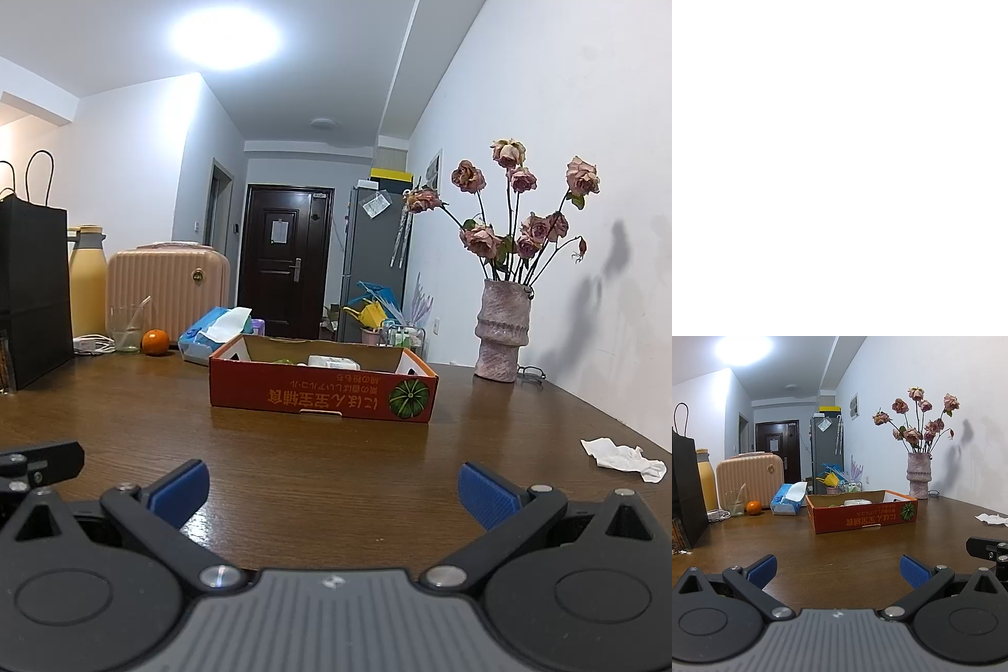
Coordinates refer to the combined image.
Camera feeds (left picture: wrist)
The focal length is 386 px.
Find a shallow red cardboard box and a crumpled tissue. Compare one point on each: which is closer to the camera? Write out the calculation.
Shallow red cardboard box: pixel (324, 396), depth ≈ 53.7 cm
Crumpled tissue: pixel (623, 458), depth ≈ 44.0 cm
Comparison: 44.0 < 53.7
Closer to the camera: crumpled tissue
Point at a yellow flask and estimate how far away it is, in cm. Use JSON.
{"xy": [88, 284], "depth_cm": 83.0}
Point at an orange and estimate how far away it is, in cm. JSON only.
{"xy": [155, 342], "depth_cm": 78.5}
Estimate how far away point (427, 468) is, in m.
0.418
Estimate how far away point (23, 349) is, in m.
0.494
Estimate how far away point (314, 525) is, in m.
0.300
